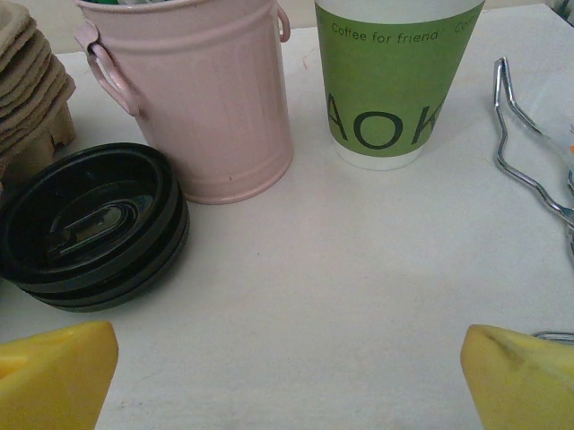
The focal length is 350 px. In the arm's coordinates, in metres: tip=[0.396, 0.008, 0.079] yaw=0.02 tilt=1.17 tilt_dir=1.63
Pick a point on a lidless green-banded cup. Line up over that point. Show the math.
Lidless green-banded cup: pixel (390, 85)
Going straight down, the gripper lands at: (303, 400)
Offset right in the picture: about 0.049 m
Offset up in the picture: about 0.125 m
Picture right, in the arm's axes = (cos(yaw), sin(yaw)) = (cos(0.02), sin(0.02)) = (1.000, 0.020)
Picture up, in the arm's axes = (-sin(yaw), cos(yaw)) = (-0.020, 1.000)
Move = offset right * picture right + offset up * picture up = 0.049 * (1.000, 0.020) + 0.125 * (-0.020, 1.000) = (0.046, 0.126) m
New position = tip + move = (0.396, 0.008) + (0.046, 0.126) = (0.442, 0.134) m
Distance to move = sqrt(0.046^2 + 0.126^2) = 0.134 m
Lined up to begin with (within 0.02 m)? 0.134 >= 0.02, so no
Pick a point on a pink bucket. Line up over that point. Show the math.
Pink bucket: pixel (202, 98)
Going straight down, the gripper lands at: (303, 400)
Offset right in the picture: about -0.041 m
Offset up in the picture: about 0.112 m
Picture right, in the arm's axes = (cos(yaw), sin(yaw)) = (cos(0.02), sin(0.02)) = (1.000, 0.020)
Picture up, in the arm's axes = (-sin(yaw), cos(yaw)) = (-0.020, 1.000)
Move = offset right * picture right + offset up * picture up = -0.041 * (1.000, 0.020) + 0.112 * (-0.020, 1.000) = (-0.043, 0.111) m
New position = tip + move = (0.396, 0.008) + (-0.043, 0.111) = (0.353, 0.119) m
Distance to move = sqrt((-0.043)^2 + 0.111^2) = 0.119 m
Lined up to begin with (within 0.02 m)? 0.119 >= 0.02, so no
